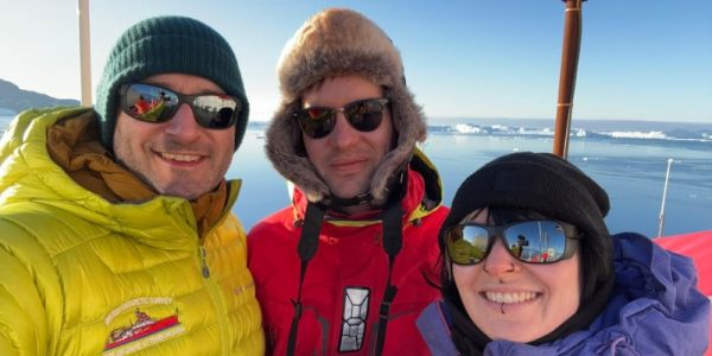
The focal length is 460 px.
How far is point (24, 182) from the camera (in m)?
0.494
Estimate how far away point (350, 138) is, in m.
0.733
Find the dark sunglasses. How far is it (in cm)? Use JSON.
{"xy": [514, 240], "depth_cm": 49.0}
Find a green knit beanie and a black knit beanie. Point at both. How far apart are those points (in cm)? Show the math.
Green knit beanie: pixel (165, 58), depth ≈ 60.3 cm
Black knit beanie: pixel (546, 199), depth ≈ 48.2 cm
Offset in the image plane ≈ 48.6 cm
Depth offset = 60.3 − 48.2 = 12.1 cm
Distance = √(offset in the image plane² + depth offset²) = √(48.6² + 12.1²) = 50.1 cm
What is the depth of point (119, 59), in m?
0.605
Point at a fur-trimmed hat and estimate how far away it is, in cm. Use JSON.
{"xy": [341, 58], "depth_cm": 73.4}
